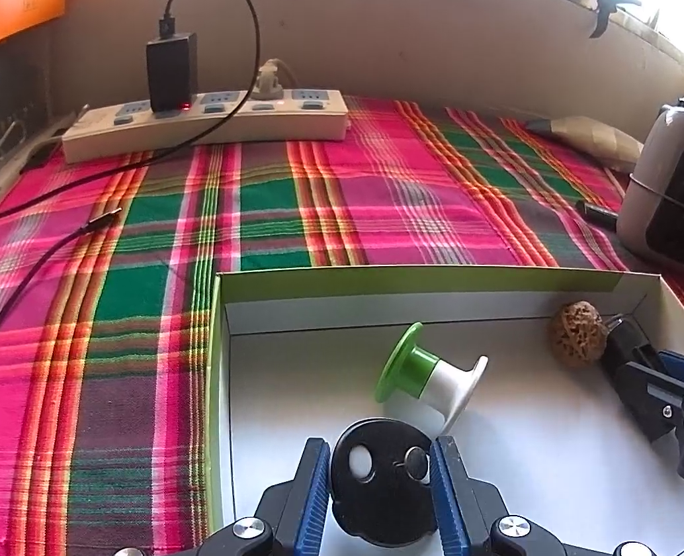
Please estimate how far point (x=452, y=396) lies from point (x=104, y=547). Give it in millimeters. 133 millimeters
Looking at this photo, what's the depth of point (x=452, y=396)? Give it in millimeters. 126 millimeters
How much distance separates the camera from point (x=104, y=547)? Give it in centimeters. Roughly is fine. 10 centimeters
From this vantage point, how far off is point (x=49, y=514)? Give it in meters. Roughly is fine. 0.10 meters
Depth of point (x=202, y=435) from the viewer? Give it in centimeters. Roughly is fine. 14 centimeters
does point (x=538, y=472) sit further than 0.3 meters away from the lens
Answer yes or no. No
